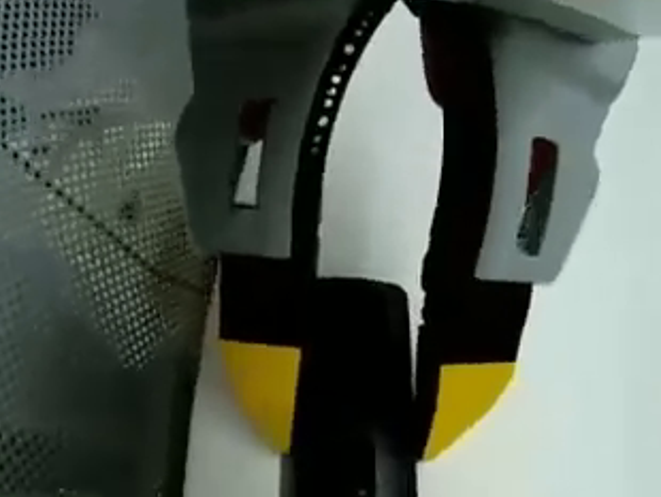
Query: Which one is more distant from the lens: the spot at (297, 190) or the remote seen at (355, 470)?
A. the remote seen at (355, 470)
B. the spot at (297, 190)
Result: A. the remote seen at (355, 470)
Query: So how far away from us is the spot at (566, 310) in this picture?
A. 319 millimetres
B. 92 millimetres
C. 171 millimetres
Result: C. 171 millimetres
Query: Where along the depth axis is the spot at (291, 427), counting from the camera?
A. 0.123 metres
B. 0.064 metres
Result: A. 0.123 metres
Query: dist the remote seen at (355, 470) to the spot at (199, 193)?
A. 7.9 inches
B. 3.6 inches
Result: B. 3.6 inches
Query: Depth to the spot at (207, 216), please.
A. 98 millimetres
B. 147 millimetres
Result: A. 98 millimetres
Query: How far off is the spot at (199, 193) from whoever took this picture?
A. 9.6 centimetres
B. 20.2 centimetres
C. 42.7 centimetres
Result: A. 9.6 centimetres
